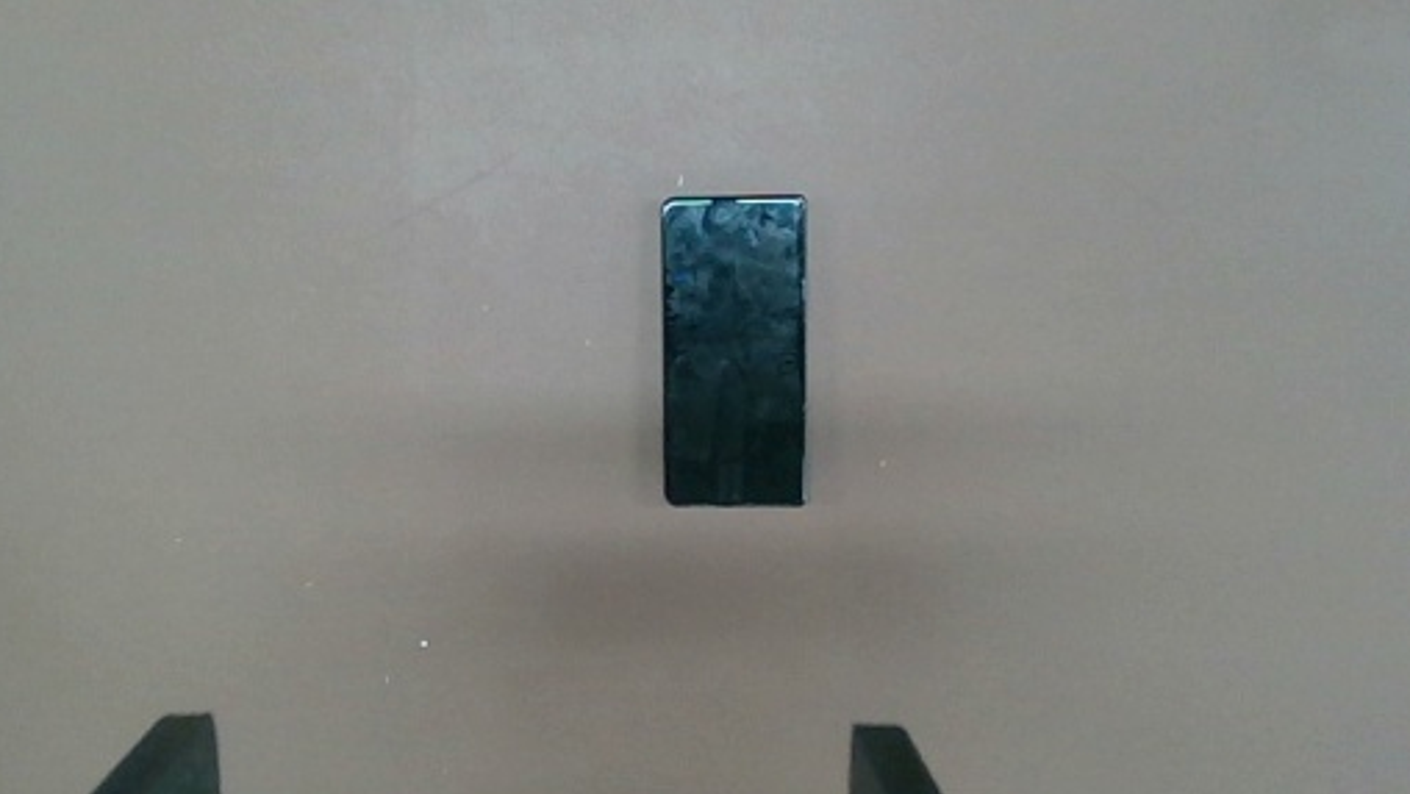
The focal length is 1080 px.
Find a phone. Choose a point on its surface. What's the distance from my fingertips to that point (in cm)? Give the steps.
Where the fingertips would meet: at (544, 748), depth ≈ 16.4 cm
Phone: at (734, 248), depth ≈ 53.6 cm
Ahead = object depth - fingertip depth = 53.6 - 16.4 = 37.2 cm
Right of the fingertips ≈ 7.0 cm
Down from the fingertips ≈ -11.4 cm
Distance = √(ahead² + right² + down²) = √(37.2² + 7.0² + (-11.4)²) = 39.5 cm
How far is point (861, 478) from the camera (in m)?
0.552
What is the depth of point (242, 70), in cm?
54.4
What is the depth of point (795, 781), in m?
0.571
